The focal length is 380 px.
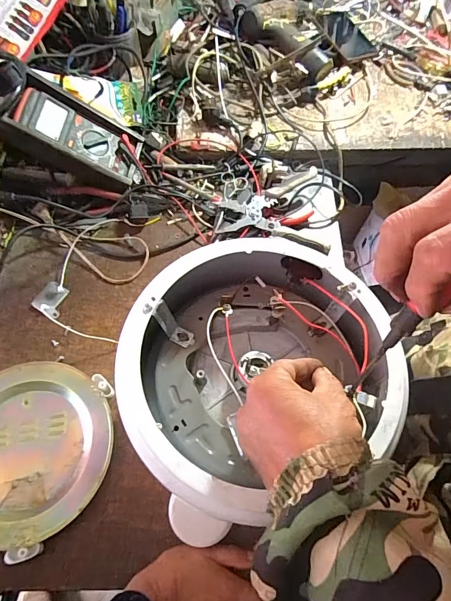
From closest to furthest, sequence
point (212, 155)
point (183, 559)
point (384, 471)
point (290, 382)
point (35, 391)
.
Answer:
point (384, 471)
point (290, 382)
point (183, 559)
point (35, 391)
point (212, 155)

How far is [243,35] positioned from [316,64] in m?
0.153

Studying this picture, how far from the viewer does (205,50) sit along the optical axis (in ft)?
2.311

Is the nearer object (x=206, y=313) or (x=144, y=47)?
(x=206, y=313)

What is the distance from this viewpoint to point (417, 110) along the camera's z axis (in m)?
0.716

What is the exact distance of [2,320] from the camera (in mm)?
540

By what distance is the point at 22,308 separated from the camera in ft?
1.804

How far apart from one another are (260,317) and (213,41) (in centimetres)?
59.3

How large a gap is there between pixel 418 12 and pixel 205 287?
0.866 m

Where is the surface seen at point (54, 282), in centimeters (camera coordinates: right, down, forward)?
(-25.5, -2.6, 56.3)

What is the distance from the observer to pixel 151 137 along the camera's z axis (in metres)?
0.680

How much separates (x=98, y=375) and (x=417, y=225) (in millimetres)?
420

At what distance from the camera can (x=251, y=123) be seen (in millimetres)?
683

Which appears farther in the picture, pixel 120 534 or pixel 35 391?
pixel 35 391

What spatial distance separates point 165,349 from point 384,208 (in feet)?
3.355

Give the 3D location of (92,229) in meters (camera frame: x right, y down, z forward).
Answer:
(-0.215, -0.115, 0.610)

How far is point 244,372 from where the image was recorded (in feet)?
1.203

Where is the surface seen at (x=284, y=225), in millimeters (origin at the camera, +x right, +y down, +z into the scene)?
(97, -121, 613)

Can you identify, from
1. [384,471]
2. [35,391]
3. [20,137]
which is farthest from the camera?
[20,137]

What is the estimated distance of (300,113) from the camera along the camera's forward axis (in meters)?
0.709

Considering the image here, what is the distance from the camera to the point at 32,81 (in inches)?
21.99

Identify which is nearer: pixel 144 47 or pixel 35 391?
pixel 35 391

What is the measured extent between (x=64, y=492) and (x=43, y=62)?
2.250ft
